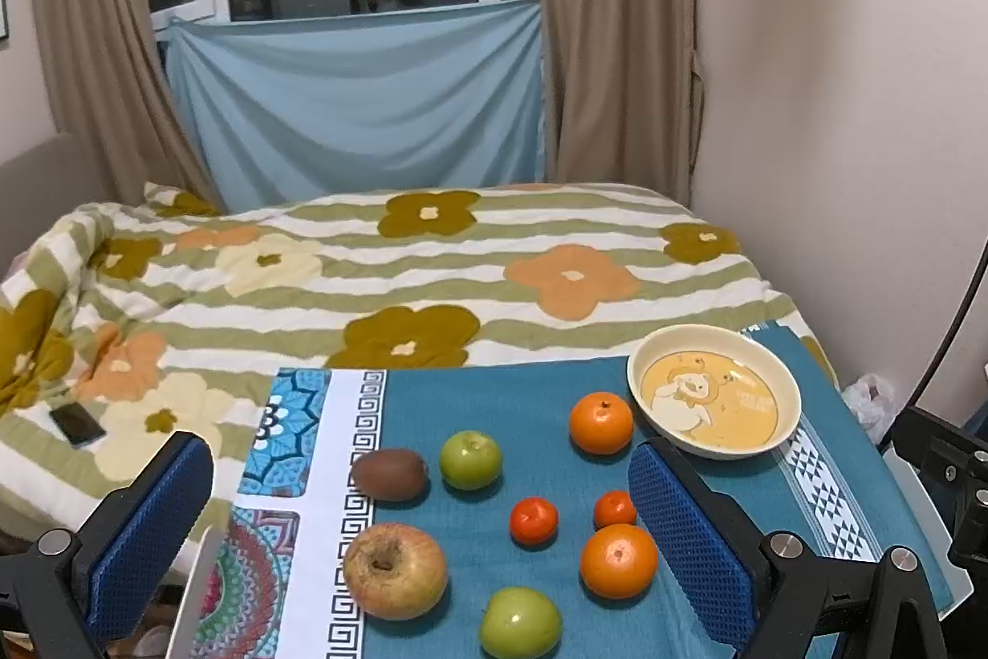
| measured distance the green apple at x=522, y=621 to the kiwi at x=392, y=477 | 167 mm. |
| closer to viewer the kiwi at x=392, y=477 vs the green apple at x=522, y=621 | The green apple. |
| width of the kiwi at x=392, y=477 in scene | 64 mm. |
